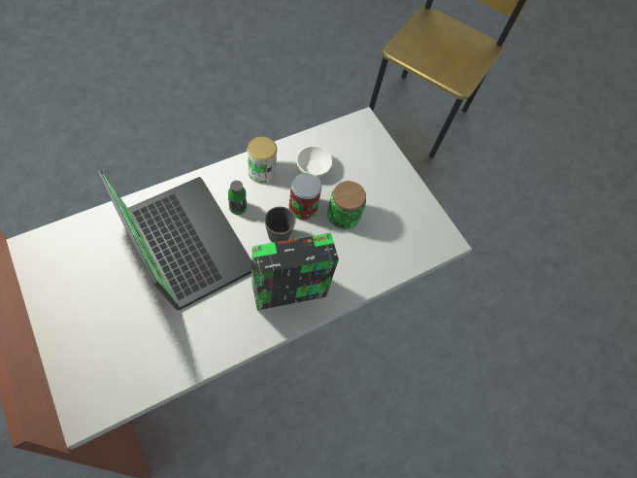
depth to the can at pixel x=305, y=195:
1.23 metres
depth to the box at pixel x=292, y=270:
1.04 metres
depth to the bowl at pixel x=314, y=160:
1.41 metres
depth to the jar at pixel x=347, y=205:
1.24 metres
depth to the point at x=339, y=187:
1.26 metres
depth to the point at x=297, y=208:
1.28 metres
